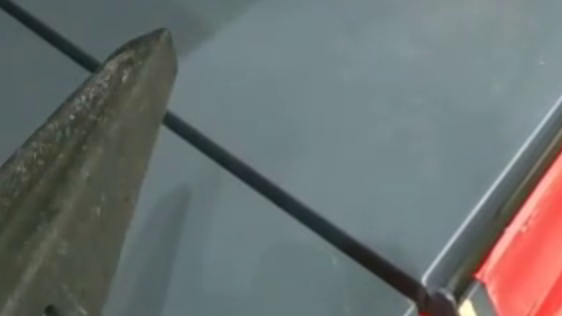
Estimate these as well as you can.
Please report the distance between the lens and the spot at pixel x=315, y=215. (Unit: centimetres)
Around 19.3 cm
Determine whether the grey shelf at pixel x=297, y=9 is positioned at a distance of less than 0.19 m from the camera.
No
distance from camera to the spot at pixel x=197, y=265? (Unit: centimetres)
Around 18.6 cm
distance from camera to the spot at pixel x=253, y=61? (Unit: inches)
Around 8.9 in
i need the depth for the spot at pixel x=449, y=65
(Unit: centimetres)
Around 22.0 cm
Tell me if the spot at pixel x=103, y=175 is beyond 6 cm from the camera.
Yes
